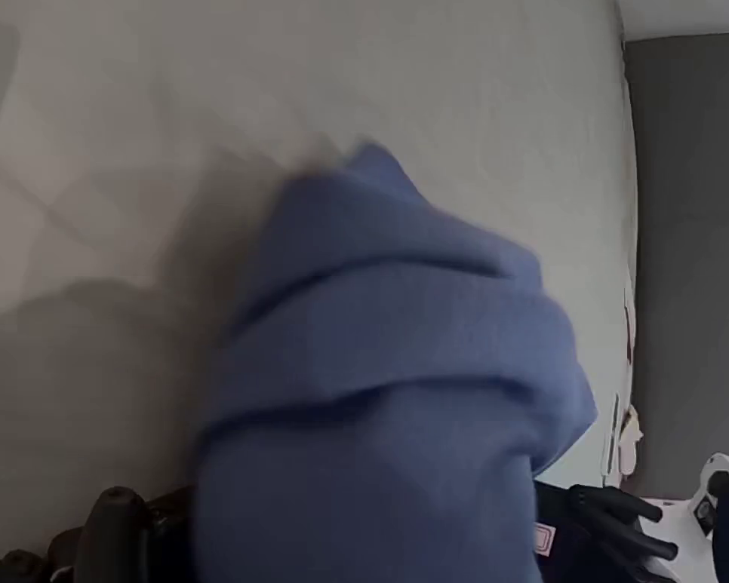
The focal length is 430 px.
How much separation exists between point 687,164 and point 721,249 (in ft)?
0.921

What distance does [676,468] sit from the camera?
0.781m

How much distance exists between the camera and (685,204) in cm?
90.9

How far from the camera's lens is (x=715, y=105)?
90.0 centimetres

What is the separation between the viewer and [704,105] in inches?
36.29

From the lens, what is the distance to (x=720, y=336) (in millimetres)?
787

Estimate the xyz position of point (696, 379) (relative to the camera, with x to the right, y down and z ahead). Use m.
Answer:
(0.784, 0.230, 0.800)

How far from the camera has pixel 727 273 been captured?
0.806 metres

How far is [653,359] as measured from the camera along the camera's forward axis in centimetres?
87.9

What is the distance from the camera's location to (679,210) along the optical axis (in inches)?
36.10

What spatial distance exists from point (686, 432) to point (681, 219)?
1.888 ft

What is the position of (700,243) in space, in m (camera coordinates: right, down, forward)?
(0.861, -0.126, 0.865)

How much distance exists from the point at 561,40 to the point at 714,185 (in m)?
0.840

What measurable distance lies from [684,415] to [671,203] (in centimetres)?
58.6

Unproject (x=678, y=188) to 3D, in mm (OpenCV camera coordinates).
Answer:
(846, -293, 932)

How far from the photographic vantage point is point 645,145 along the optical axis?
101.3cm
